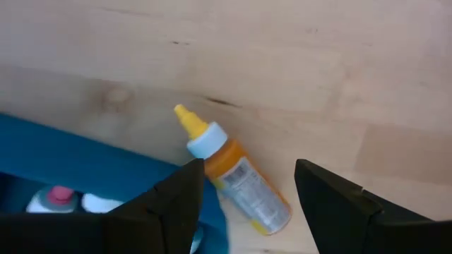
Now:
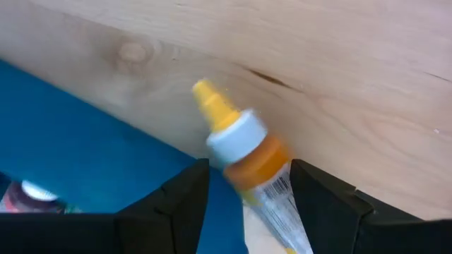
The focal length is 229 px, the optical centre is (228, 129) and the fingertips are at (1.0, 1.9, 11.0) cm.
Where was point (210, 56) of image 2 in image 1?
[177, 91]
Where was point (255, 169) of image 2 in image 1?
[221, 162]
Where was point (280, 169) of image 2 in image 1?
[238, 161]
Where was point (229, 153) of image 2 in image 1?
[202, 153]
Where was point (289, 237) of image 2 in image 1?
[250, 210]
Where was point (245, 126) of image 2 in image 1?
[212, 133]
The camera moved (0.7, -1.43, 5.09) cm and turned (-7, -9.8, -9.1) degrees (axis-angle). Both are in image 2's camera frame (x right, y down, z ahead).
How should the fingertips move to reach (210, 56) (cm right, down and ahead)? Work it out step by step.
Same point in image 1: (177, 91)
Lens distortion: small
With the camera's turn undone = (177, 91) rotated by (7, 9.8, 9.1) degrees = (225, 58)
Shift in x = 225 - 210 = 15 px
Pixels from centre = 225 - 228 = -3 px
Depth = (focal length * move right - pixels from centre * move ahead) / shift = (229 * 0.7 - (-3) * 5.09) / 15 = (160.3 - (-15.27)) / 15 = 175.57 / 15 = 11.7 cm
Right of the camera = (x - centre x) * depth / focal length = (210 - 228) * 11.7 / 229 = -0.9 cm
Down from the camera = (y - centre y) * depth / focal length = (56 - 129) * 11.7 / 229 = -3.7 cm
From the fingertips = (right, down, depth) - fingertips = (-0.9, -3.7, 11.7) - (1.0, 1.9, 11.0) = (-1.9, -5.6, 0.7) cm
Between the fingers? no
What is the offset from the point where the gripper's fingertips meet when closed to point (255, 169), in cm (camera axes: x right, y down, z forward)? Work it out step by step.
Same point in image 1: (221, 162)
Lens distortion: small
With the camera's turn undone = (221, 162) rotated by (7, 9.8, 9.1) degrees = (257, 136)
Shift in y = 136 - 169 = -33 px
Pixels from centre = 136 - 129 = 7 px
Depth = (focal length * move down - pixels from centre * move ahead) / shift = (229 * (-1.43) - 7 * 5.09) / (-33) = (-327.47 - 35.63) / (-33) = -363.1 / (-33) = 11.0 cm
Right of the camera = (x - centre x) * depth / focal length = (255 - 228) * 11.0 / 229 = 1.3 cm
Down from the camera = (y - centre y) * depth / focal length = (169 - 129) * 11.0 / 229 = 1.9 cm
From the fingertips = (right, down, depth) - fingertips = (1.3, 1.9, 11.0) - (1.0, 1.9, 11.0) = (0.3, 0.0, 0.0) cm
Between the fingers? yes
